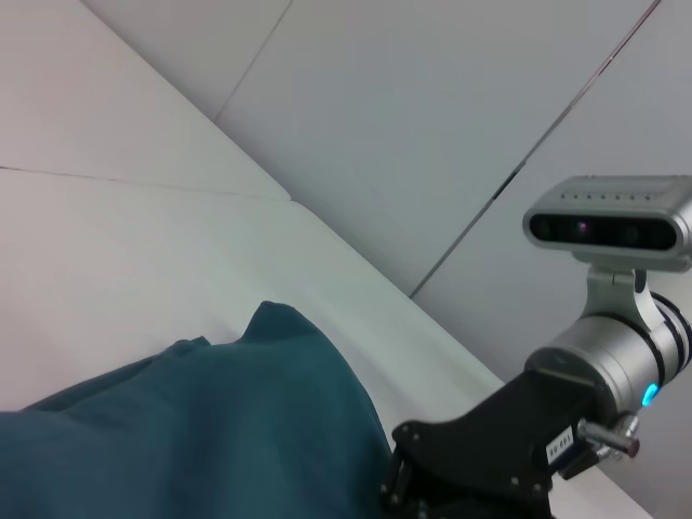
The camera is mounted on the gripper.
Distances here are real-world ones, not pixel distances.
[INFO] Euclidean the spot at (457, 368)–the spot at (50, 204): 45.9 centimetres
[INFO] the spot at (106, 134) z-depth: 63.6 centimetres
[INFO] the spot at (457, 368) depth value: 73.3 centimetres
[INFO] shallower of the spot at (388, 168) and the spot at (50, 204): The spot at (50, 204)
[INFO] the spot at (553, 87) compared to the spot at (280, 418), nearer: The spot at (280, 418)
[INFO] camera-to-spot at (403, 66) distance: 85.8 centimetres
